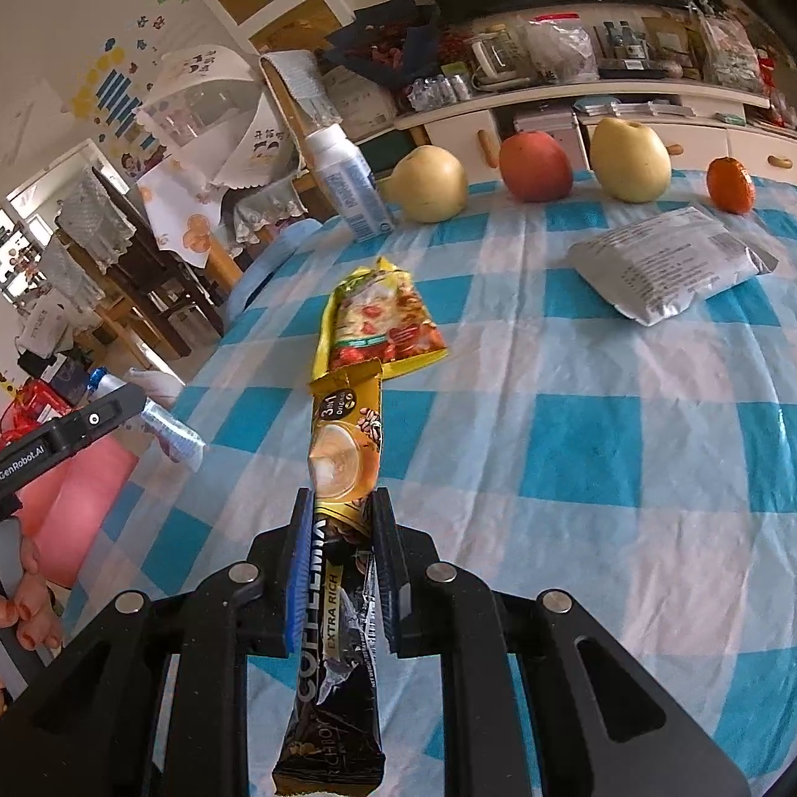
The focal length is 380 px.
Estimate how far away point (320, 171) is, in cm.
33.6
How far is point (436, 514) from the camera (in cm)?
15.9
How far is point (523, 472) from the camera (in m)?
0.151
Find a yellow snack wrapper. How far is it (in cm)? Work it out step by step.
Position in the image: (374, 316)
Edge pixels: (315, 356), (421, 301)
Apparent size = sqrt((421 - 315)**2 + (356 - 301)**2) = 119 px
Physical size ~ 7.7 cm
Distance = focal length * physical size / apparent size = 380 * 7.7 / 119 = 24.6 cm
